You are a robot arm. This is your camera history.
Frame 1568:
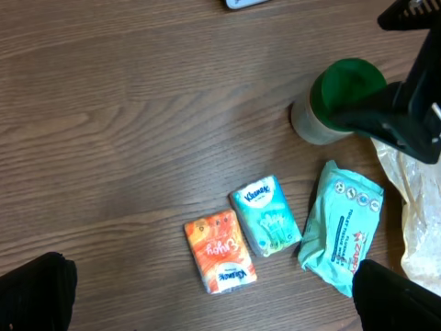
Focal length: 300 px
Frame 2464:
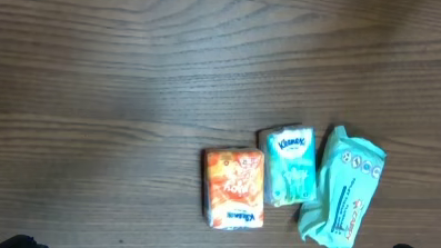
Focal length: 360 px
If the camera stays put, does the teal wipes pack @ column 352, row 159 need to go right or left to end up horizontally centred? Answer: left
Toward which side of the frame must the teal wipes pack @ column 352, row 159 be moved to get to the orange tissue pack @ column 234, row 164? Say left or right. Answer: left
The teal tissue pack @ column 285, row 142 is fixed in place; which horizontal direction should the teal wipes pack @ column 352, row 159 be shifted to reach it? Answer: left
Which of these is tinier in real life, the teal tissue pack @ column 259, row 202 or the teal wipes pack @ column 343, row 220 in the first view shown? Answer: teal tissue pack
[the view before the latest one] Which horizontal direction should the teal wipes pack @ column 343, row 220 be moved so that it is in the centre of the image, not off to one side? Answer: left
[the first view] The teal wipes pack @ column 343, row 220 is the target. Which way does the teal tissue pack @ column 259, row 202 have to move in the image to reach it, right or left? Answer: right
